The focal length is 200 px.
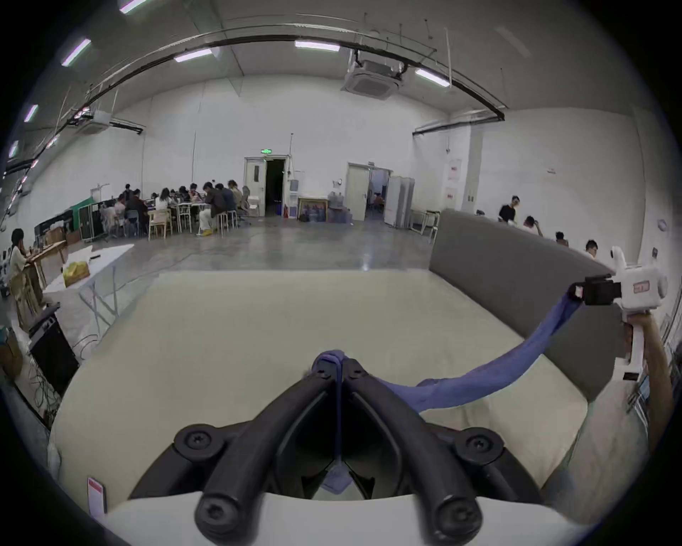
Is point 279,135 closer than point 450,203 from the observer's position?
Yes

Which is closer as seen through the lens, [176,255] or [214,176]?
[176,255]

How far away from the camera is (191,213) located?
3989 mm

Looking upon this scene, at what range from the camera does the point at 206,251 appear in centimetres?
300.8

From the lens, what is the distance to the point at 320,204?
6.42 metres

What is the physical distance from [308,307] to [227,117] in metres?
7.67

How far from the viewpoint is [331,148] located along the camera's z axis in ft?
20.23

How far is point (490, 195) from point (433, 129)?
3.25 metres

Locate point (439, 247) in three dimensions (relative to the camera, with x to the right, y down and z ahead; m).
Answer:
(0.731, -0.197, 1.384)

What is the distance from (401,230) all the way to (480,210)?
10.787 feet

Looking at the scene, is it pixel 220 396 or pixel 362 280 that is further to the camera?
pixel 362 280

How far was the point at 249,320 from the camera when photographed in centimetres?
75.6

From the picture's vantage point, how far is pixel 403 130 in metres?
6.32

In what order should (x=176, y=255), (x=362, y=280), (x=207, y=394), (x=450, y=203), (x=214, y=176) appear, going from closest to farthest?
1. (x=207, y=394)
2. (x=362, y=280)
3. (x=176, y=255)
4. (x=214, y=176)
5. (x=450, y=203)

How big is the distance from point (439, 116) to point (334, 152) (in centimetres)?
508.5

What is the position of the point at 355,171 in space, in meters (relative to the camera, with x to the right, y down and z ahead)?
(0.531, -3.726, 6.708)

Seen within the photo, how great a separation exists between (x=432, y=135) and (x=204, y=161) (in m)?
8.80

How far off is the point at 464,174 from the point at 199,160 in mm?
9710

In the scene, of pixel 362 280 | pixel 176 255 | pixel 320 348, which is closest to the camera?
pixel 320 348

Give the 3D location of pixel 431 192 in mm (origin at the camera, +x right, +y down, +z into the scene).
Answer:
(3867, -3461, 7624)

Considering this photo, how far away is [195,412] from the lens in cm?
35.1

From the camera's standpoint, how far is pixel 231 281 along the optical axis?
1.05 m

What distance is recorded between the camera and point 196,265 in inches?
96.48
